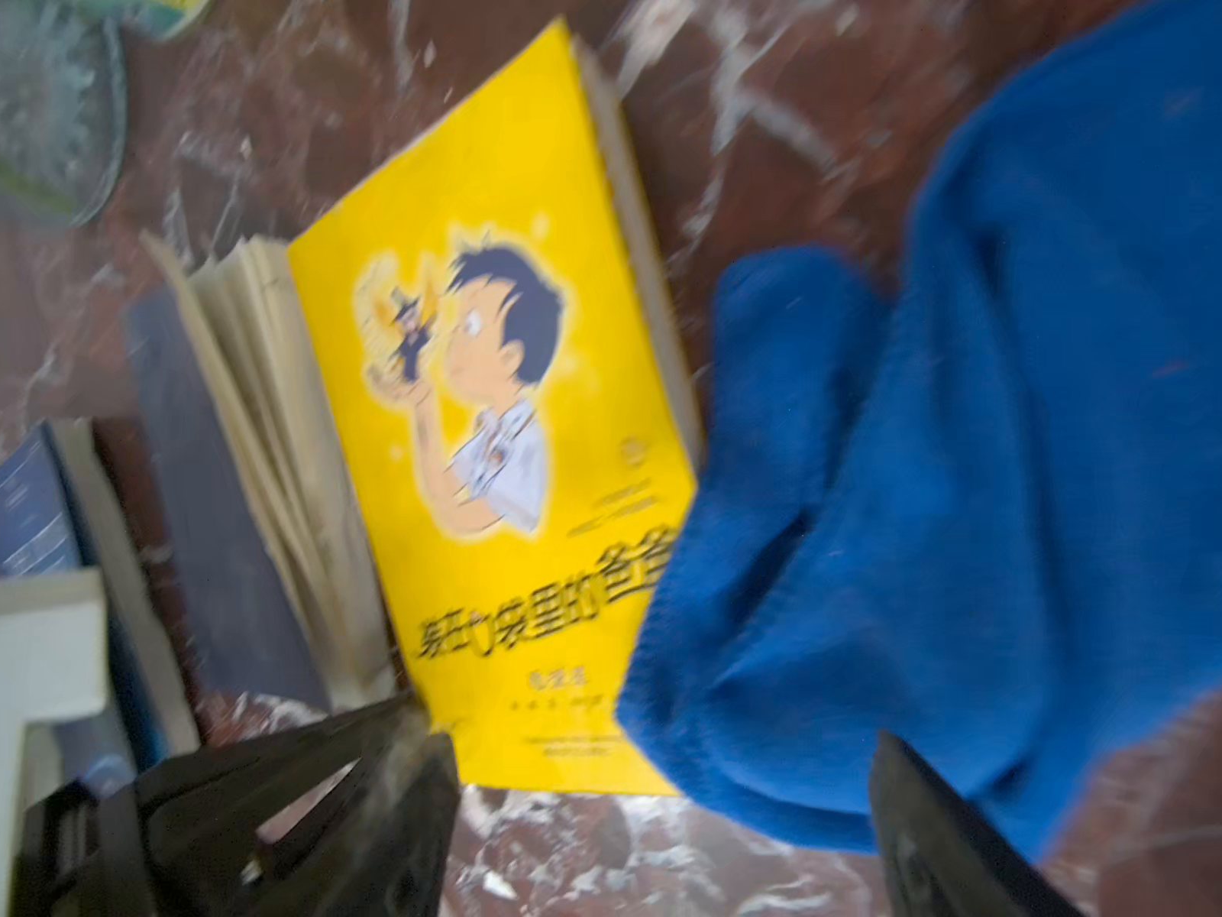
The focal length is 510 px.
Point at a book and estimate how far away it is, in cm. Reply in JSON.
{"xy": [454, 338], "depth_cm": 17.8}
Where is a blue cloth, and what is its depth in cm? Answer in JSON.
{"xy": [1055, 485], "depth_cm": 12.7}
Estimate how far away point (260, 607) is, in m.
0.24
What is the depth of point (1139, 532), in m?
0.12
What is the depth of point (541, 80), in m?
0.14
